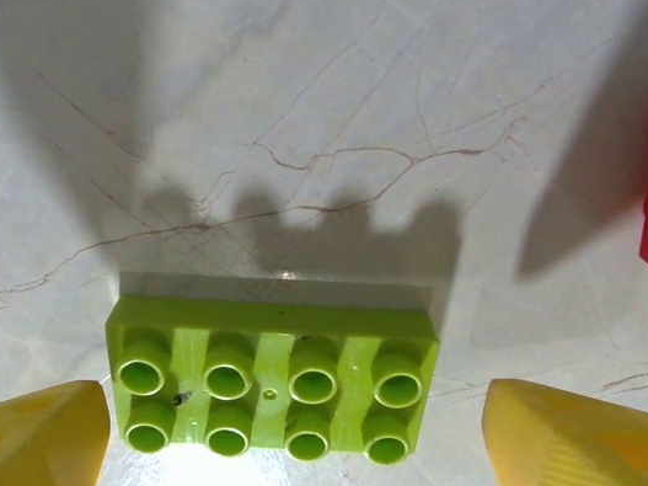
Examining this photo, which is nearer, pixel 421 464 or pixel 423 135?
pixel 423 135

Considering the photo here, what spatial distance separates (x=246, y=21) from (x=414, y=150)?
0.036 metres

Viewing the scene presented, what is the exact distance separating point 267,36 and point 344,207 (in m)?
0.033

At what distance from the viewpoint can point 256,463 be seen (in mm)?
120

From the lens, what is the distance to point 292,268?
0.311 feet

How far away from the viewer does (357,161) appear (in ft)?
0.281

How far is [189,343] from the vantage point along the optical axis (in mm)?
91

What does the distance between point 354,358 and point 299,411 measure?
0.017 m

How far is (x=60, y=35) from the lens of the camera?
73 mm

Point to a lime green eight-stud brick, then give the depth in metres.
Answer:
(273, 377), 0.096 metres

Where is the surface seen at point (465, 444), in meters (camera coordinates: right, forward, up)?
(0.034, 0.120, -0.048)

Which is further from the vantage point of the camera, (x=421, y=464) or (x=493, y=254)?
(x=421, y=464)

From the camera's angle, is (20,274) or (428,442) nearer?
(20,274)

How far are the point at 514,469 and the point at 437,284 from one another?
34mm

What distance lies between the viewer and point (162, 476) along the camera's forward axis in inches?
4.78

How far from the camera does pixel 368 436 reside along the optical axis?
99 millimetres

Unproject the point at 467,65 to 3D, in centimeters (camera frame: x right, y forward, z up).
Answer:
(2.3, 7.9, 2.9)

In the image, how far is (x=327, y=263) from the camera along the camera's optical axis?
0.311 feet
